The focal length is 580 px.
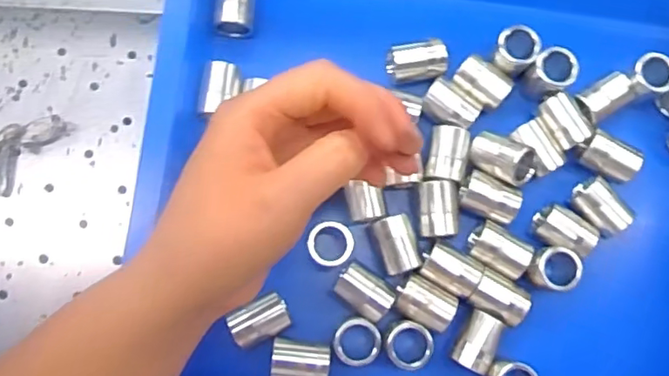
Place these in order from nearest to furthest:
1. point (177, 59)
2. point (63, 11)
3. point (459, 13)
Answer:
1. point (177, 59)
2. point (63, 11)
3. point (459, 13)

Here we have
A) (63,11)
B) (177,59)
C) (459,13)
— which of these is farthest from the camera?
(459,13)

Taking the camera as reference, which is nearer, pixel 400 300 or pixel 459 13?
pixel 400 300

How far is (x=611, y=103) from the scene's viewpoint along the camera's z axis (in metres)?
0.332

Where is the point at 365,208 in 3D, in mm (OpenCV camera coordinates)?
(17, 11, 315)

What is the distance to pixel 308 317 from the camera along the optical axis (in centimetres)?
32.4

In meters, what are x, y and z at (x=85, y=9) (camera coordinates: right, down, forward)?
(-0.145, -0.104, 0.340)

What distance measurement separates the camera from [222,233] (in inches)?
7.99

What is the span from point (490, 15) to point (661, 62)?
0.115 meters

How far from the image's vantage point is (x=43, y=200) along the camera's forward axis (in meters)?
0.325

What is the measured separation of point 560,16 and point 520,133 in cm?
11.9

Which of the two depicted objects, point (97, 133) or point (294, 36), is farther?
point (294, 36)

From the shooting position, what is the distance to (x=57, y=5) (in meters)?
0.339

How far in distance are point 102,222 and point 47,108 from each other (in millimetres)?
71

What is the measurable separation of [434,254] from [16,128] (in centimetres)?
24.1

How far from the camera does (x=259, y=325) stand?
11.89 inches

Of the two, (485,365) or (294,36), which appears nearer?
(485,365)

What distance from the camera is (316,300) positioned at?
0.324 m

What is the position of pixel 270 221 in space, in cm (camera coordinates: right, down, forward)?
(-2.2, 1.2, 20.1)

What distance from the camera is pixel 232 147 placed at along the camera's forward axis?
21.4 centimetres

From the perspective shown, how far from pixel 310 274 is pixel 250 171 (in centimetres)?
12.8

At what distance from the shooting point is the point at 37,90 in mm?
330
